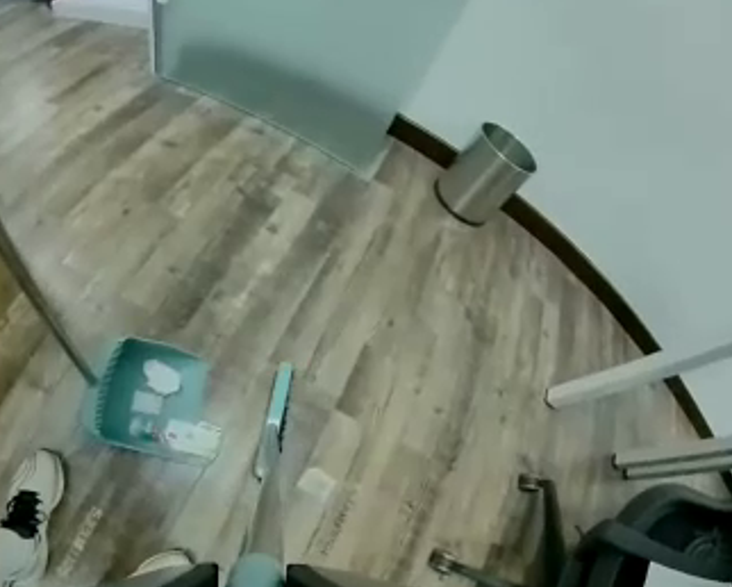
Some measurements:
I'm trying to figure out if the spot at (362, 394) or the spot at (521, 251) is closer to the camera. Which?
The spot at (362, 394).
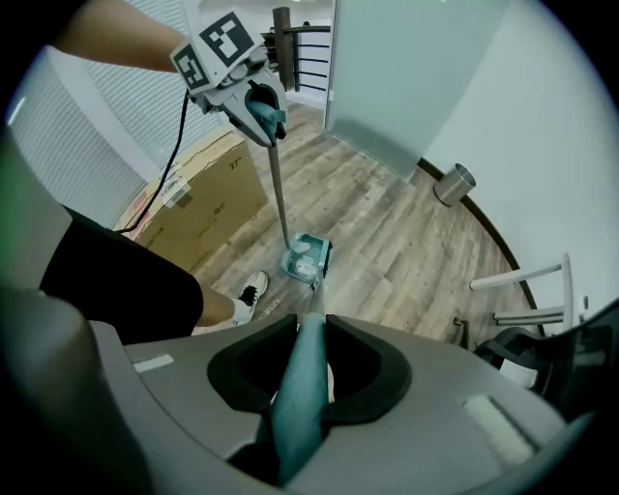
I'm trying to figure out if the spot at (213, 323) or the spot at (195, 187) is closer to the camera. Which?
The spot at (213, 323).
